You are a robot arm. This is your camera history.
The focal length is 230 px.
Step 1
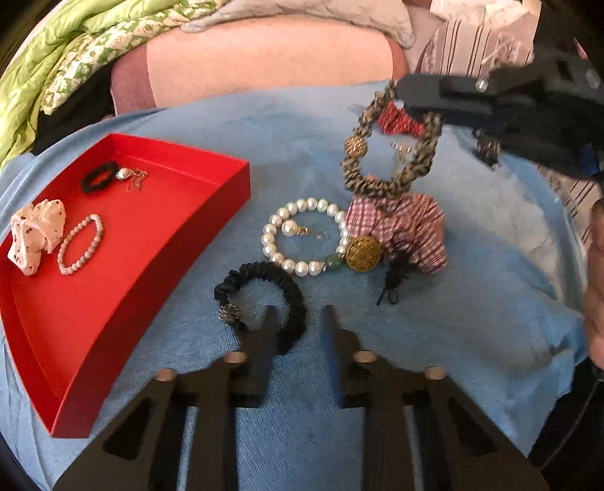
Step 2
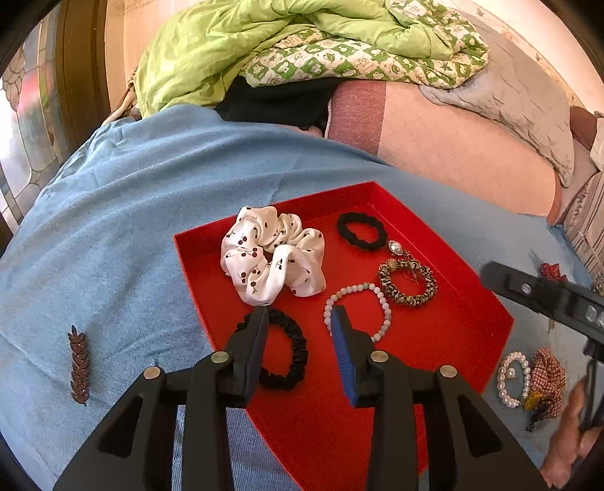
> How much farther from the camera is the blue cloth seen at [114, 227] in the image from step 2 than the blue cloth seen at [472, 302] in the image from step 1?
4.7 centimetres
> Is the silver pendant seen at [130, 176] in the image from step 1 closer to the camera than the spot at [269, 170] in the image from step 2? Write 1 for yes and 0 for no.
1
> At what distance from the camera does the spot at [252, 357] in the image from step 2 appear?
7.8 centimetres
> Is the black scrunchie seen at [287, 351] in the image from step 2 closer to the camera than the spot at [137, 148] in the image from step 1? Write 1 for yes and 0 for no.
1
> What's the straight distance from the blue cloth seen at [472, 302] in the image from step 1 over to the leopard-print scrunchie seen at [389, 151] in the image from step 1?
20.6 centimetres
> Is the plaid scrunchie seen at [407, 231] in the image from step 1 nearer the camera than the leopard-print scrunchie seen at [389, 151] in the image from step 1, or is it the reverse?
the plaid scrunchie
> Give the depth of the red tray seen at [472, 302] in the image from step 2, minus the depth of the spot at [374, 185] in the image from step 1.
9.0 centimetres
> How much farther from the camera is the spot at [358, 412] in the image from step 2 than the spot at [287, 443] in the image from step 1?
4.0 centimetres
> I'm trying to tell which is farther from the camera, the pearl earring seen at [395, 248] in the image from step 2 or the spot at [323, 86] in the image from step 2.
the spot at [323, 86] in the image from step 2
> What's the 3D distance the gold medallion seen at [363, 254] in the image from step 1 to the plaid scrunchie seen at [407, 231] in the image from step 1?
3.5 centimetres
